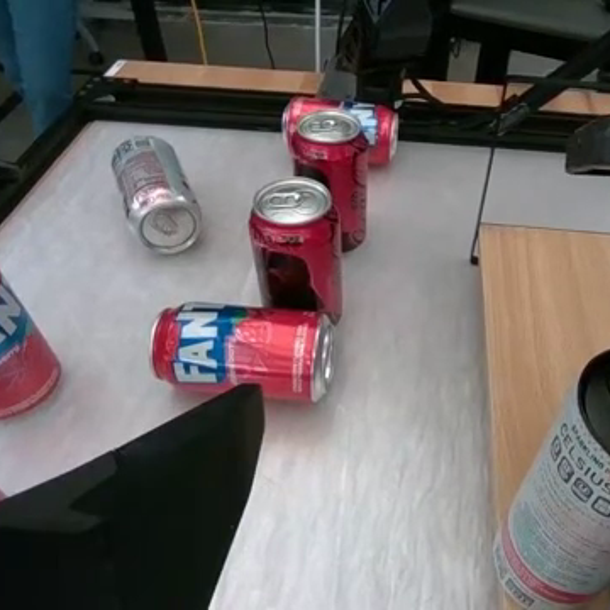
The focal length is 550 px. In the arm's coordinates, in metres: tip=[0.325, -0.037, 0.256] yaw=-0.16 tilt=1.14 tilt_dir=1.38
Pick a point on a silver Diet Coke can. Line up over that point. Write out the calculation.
Silver Diet Coke can: pixel (582, 527)
Where the gripper would land: below the picture
Error right in the picture: about 0.071 m
Error up in the picture: about 0.025 m
Picture right, in the arm's axes = (cos(yaw), sin(yaw)) = (cos(-0.16), sin(-0.16)) = (0.987, -0.159)
Picture up, in the arm's axes = (-sin(yaw), cos(yaw)) = (0.159, 0.987)
Move = error right * picture right + error up * picture up = 0.071 * (0.987, -0.159) + 0.025 * (0.159, 0.987) = (0.074, 0.013) m
Target = tip + move = (0.325, -0.037) + (0.074, 0.013) = (0.399, -0.024) m
Length of the move = sqrt(0.074^2 + 0.013^2) = 0.075 m
Lined up before the move (within 0.02 m)? 0.075 >= 0.02, so no
